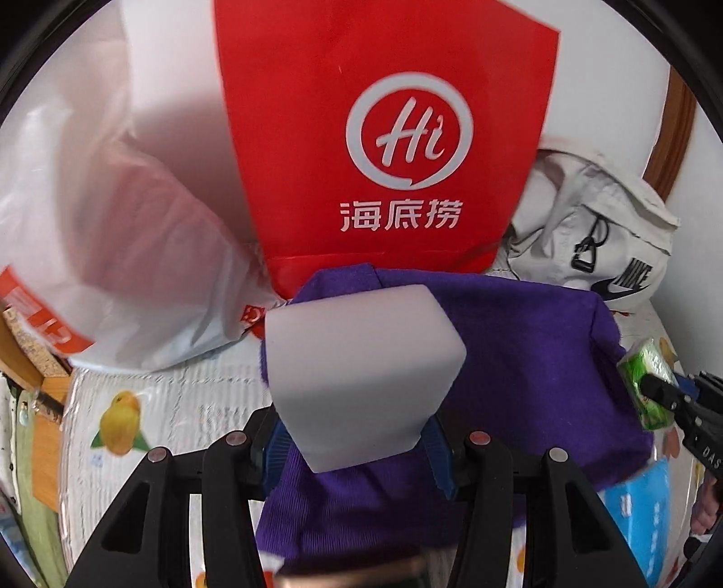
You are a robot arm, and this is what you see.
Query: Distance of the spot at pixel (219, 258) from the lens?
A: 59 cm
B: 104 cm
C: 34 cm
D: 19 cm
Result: D
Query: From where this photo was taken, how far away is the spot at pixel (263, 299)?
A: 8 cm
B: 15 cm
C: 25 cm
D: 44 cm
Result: C
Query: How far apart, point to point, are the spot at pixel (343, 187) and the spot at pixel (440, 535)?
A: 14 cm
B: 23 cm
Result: B
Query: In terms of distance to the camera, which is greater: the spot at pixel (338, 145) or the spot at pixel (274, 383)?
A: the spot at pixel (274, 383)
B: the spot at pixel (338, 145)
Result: B
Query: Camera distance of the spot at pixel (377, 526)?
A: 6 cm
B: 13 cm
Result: B
